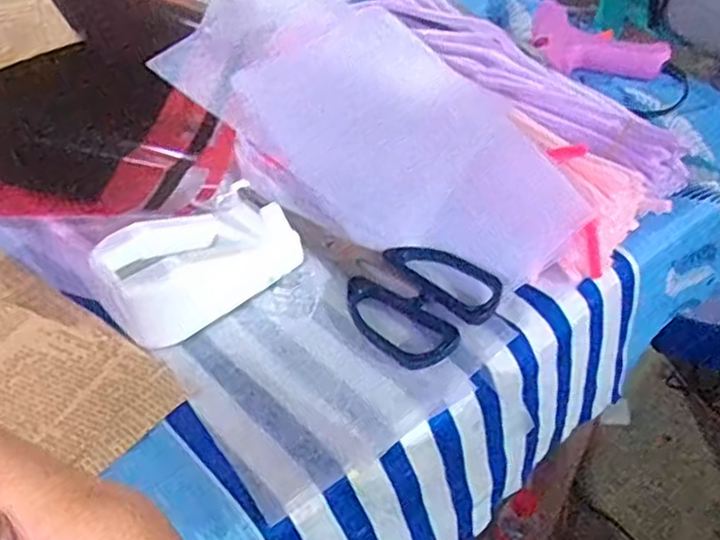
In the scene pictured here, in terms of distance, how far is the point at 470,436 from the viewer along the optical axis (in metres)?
0.371

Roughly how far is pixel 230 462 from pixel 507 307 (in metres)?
0.162

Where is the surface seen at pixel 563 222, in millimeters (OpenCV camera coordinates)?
(114, -27, 388)

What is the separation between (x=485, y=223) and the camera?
1.334 ft

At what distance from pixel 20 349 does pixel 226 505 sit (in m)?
0.147

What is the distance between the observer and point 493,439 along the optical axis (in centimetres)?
38.7

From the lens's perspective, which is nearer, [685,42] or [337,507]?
[337,507]

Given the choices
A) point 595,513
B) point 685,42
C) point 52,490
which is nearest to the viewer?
point 52,490

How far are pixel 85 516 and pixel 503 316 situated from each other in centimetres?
25.0

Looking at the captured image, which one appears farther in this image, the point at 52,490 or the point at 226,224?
the point at 226,224

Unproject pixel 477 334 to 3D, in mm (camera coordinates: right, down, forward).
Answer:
(62, 34, 369)

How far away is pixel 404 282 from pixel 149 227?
5.49 inches

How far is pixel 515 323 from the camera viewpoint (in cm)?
37.8

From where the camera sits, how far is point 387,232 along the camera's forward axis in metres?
0.421

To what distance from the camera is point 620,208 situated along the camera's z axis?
1.274ft

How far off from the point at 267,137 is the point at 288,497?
244mm

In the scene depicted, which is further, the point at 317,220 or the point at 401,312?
the point at 317,220

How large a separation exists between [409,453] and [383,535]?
4.9 centimetres

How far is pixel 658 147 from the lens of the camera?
410 mm

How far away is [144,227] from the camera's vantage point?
1.285 ft

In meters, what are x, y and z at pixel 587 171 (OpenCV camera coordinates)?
(0.131, -0.057, 0.394)

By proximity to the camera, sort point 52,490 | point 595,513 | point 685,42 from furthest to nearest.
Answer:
point 685,42 → point 595,513 → point 52,490

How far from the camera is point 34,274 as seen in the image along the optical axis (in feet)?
1.395
